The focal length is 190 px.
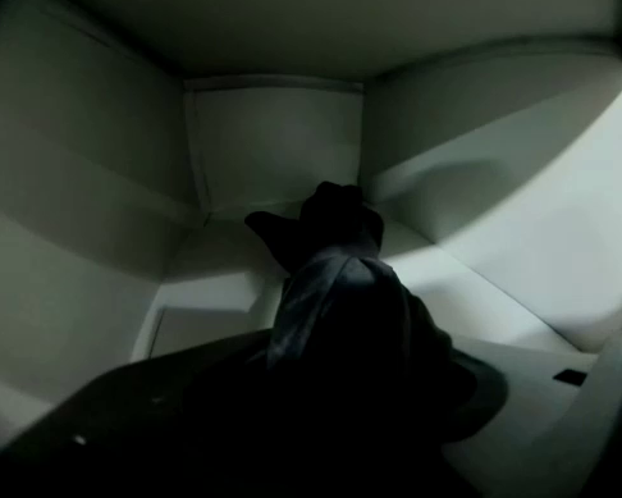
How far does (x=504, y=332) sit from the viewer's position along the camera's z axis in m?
0.095

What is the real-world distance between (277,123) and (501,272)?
34.7cm

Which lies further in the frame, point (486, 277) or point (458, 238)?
point (458, 238)

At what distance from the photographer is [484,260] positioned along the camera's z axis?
5.35 inches

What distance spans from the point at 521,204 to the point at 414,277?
11.1cm

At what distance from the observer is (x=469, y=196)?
13.9 centimetres

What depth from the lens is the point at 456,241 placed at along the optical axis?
16.4 centimetres

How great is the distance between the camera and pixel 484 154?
0.112 meters

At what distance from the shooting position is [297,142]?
295 millimetres

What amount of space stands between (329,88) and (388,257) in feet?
0.938

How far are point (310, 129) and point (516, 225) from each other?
1.017 ft

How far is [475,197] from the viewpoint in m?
0.132

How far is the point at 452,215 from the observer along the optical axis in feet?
0.536

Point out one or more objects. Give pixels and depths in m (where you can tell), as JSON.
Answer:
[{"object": "black folded umbrella", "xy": [338, 288]}, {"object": "back wall", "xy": [273, 142], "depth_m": 0.285}]

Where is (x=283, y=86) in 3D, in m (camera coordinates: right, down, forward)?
(-0.052, -0.245, 0.240)

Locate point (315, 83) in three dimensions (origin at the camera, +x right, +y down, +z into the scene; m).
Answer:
(-0.003, -0.262, 0.247)
